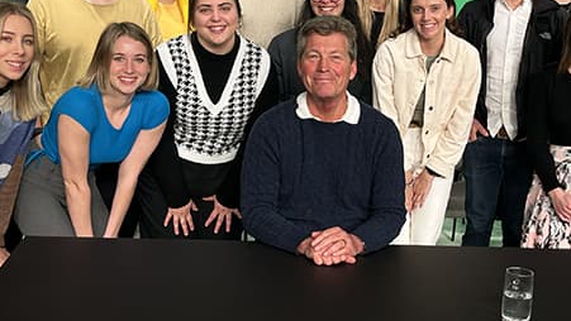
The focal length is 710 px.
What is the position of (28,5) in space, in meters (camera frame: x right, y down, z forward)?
(-1.05, -0.64, 2.91)

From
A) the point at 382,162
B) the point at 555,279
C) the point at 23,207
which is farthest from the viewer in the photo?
the point at 23,207

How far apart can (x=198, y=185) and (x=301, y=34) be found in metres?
0.80

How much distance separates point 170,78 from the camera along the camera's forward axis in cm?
269

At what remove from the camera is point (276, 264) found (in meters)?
1.88

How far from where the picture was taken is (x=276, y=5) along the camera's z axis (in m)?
3.32

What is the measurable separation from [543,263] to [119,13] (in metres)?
1.97

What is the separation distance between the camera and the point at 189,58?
2676 mm

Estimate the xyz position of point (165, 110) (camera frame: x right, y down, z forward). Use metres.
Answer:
(-0.44, -0.19, 2.62)

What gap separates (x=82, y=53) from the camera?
2.89 metres

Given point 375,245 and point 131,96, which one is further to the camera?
point 131,96

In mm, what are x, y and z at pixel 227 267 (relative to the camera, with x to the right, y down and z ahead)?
(-148, 273, 1853)

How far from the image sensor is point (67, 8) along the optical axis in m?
2.89

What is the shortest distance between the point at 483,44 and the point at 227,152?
131 cm

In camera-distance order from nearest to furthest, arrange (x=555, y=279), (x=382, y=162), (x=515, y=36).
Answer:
(x=555, y=279) → (x=382, y=162) → (x=515, y=36)

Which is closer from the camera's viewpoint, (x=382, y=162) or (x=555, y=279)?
(x=555, y=279)

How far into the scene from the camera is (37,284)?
1.71 metres

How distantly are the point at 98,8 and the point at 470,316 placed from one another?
2045 millimetres

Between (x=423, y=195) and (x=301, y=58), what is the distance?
108 centimetres

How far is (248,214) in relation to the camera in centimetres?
211

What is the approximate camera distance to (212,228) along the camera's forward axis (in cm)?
283

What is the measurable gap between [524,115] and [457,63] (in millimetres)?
401

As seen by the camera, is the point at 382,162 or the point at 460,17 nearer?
the point at 382,162
